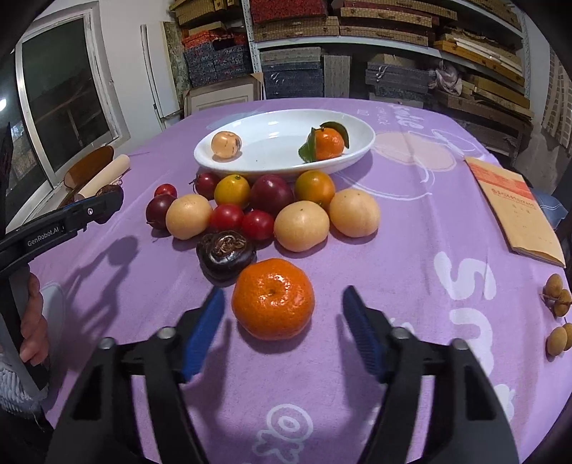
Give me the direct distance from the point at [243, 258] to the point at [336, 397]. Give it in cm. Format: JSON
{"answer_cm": 11.4}
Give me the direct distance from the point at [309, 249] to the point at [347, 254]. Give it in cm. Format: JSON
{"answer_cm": 3.1}
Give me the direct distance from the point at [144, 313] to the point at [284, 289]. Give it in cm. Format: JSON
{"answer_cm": 12.6}
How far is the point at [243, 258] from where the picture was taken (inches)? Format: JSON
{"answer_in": 6.2}
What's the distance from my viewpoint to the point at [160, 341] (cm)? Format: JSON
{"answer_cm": 6.6}
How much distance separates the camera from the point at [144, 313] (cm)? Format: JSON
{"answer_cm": 14.7}
